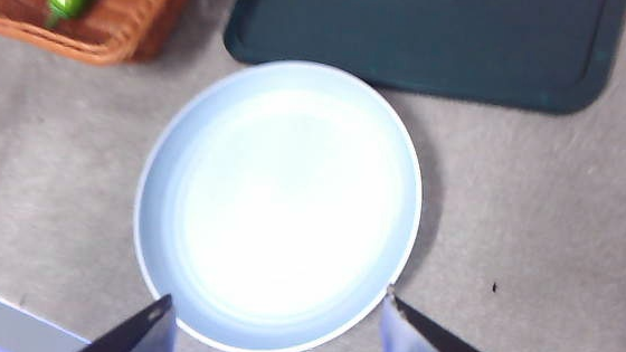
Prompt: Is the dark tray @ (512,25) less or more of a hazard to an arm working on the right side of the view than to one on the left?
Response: more

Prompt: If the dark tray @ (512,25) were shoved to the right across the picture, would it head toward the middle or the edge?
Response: the edge

